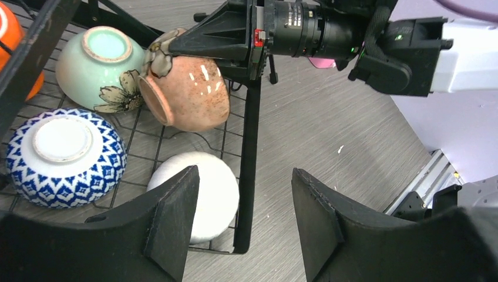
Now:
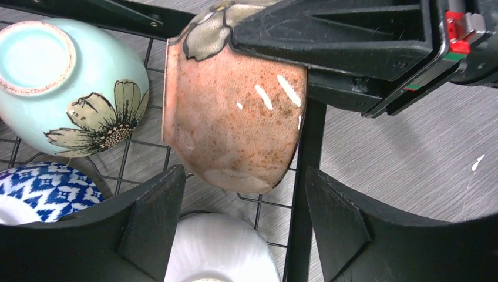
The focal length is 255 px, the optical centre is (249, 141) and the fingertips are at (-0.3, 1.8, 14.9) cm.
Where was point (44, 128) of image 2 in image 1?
[102, 84]
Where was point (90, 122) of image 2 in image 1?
[129, 86]
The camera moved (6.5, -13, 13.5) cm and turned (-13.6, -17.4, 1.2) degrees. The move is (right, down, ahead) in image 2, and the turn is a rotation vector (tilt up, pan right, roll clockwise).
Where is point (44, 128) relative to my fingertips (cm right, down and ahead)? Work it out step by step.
Same point in image 1: (102, 84)
Lens distortion: small
With the camera's turn undone = (102, 84) rotated by (13.6, 17.4, -1.2) degrees = (184, 29)
Parallax in x = 184 - 44 = 140 px
Pixels from centre = 184 - 249 = -65 px
Depth = (focal length * move right - pixels from centre * move ahead) / parallax = (255 * 6.5 - (-65) * 13.5) / 140 = (1657.5 - (-877.5)) / 140 = 2535 / 140 = 18.1 cm
Right of the camera ≈ -14.7 cm
Down from the camera ≈ -1.0 cm
Offset = (right, down, depth) - fingertips = (-14.7, -1.0, 18.1) - (-0.3, 1.8, 14.9) = (-14.4, -2.8, 3.2) cm
Between the fingers? no
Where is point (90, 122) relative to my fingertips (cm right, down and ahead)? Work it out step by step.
Same point in image 1: (129, 86)
Lens distortion: small
With the camera's turn undone = (129, 86) rotated by (13.6, 17.4, -1.2) degrees = (207, 28)
Parallax in x = 207 - 90 = 117 px
Pixels from centre = 207 - 249 = -42 px
Depth = (focal length * move right - pixels from centre * move ahead) / parallax = (255 * 6.5 - (-42) * 13.5) / 117 = (1657.5 - (-567)) / 117 = 2224.5 / 117 = 19.0 cm
Right of the camera = (x - centre x) * depth / focal length = (90 - 249) * 19.0 / 255 = -11.8 cm
Down from the camera = (y - centre y) * depth / focal length = (122 - 141) * 19.0 / 255 = -1.4 cm
Offset = (right, down, depth) - fingertips = (-11.8, -1.4, 19.0) - (-0.3, 1.8, 14.9) = (-11.5, -3.2, 4.1) cm
Between the fingers? no
